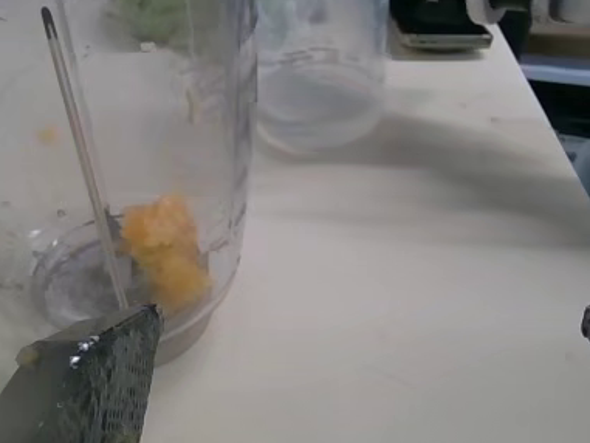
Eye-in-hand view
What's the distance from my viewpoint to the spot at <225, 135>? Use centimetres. Approximately 20.2 centimetres.
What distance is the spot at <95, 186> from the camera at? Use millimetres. Approximately 171 millimetres.
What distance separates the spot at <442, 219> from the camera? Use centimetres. Approximately 33.6 centimetres.
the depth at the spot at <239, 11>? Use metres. Approximately 0.179 metres.
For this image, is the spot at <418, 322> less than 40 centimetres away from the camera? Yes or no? Yes.
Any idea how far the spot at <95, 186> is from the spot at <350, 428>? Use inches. Approximately 5.3 inches.
